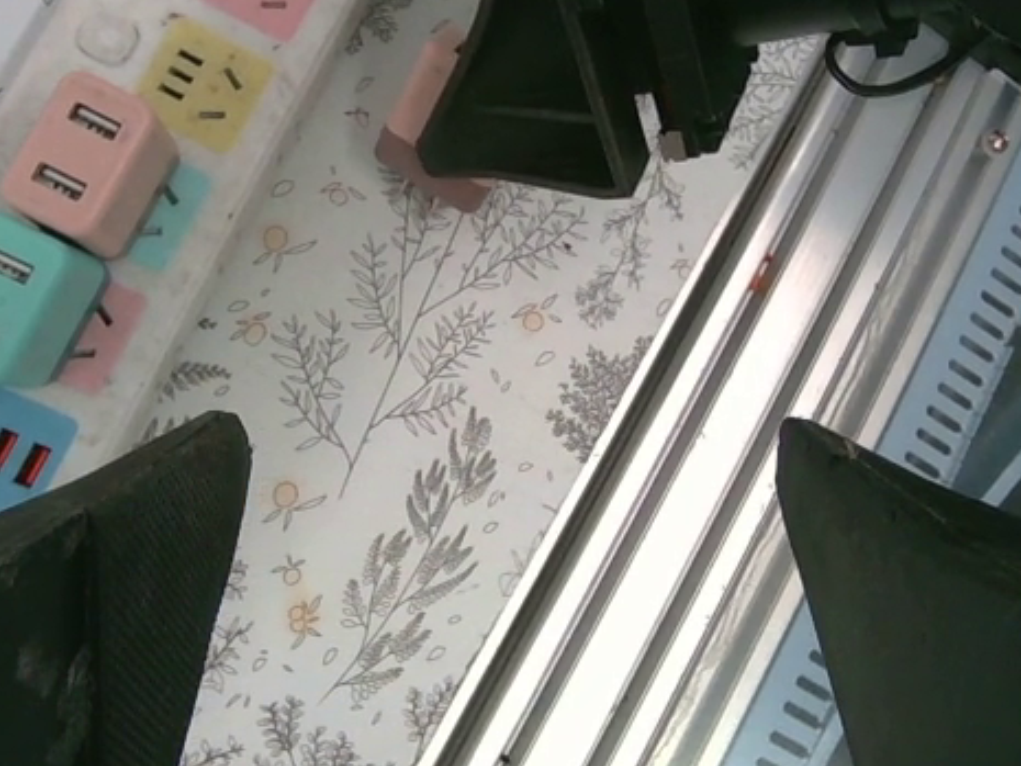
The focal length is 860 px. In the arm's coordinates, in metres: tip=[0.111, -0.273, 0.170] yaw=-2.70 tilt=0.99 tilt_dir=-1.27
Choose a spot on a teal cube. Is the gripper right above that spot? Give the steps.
Teal cube: pixel (5, 297)
Spot straight below the gripper: (414, 425)
Gap right in the image ≈ -0.110 m
Gap up in the image ≈ 0.032 m
Image right, in the arm's axes = (cos(yaw), sin(yaw)) = (cos(-2.70), sin(-2.70)) = (-0.904, -0.427)
Image up, in the arm's axes = (-sin(yaw), cos(yaw)) = (0.427, -0.904)
Move = gap right · image right + gap up · image up = -0.110 · (-0.904, -0.427) + 0.032 · (0.427, -0.904) = (0.113, 0.018) m
Goal = tip + move = (0.111, -0.273) + (0.113, 0.018) = (0.224, -0.255) m
Distance to move = √(0.113² + 0.018²) = 0.114 m
Lined up (within 0.02 m)? 0.114 ≥ 0.02, so no
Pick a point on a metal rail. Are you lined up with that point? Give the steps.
Metal rail: pixel (730, 389)
Spot straight below the gripper: (414, 425)
Gap right in the image ≈ 0.123 m
Gap up in the image ≈ 0.014 m
Image right, in the arm's axes = (cos(yaw), sin(yaw)) = (cos(-2.70), sin(-2.70)) = (-0.904, -0.427)
Image up, in the arm's axes = (-sin(yaw), cos(yaw)) = (0.427, -0.904)
Move = gap right · image right + gap up · image up = 0.123 · (-0.904, -0.427) + 0.014 · (0.427, -0.904) = (-0.105, -0.065) m
Goal = tip + move = (0.111, -0.273) + (-0.105, -0.065) = (0.006, -0.338) m
Distance to move = √((-0.105)² + (-0.065)²) = 0.123 m
Lined up (within 0.02 m)? 0.123 ≥ 0.02, so no
